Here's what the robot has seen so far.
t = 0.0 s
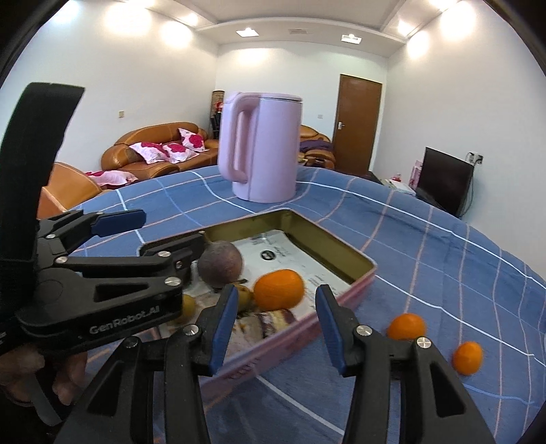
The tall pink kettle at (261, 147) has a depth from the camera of 36cm.
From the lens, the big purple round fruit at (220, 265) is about 19cm away.
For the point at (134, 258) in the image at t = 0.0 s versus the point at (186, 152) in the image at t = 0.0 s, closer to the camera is the point at (134, 258) in the image at t = 0.0 s.
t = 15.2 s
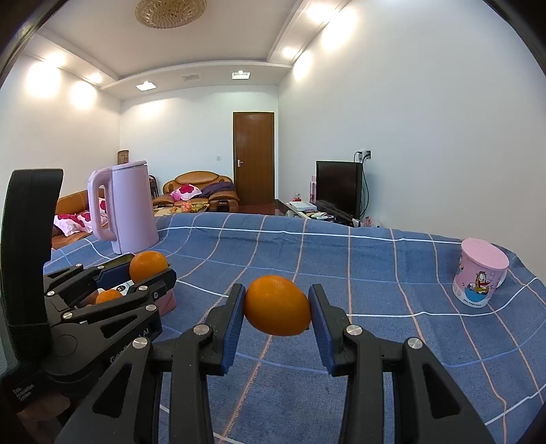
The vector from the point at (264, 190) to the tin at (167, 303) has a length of 439cm.
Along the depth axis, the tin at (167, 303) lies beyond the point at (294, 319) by 14cm.
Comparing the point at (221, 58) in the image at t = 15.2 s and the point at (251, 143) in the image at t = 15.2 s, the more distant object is the point at (251, 143) in the image at t = 15.2 s.
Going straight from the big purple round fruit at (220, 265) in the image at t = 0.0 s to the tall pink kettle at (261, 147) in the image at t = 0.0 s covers 25cm.
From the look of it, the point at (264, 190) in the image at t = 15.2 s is 451cm from the camera.
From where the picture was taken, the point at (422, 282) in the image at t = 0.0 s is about 23cm away.
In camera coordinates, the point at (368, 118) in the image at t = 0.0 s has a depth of 345cm.
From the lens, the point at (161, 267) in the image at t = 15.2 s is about 16cm away.
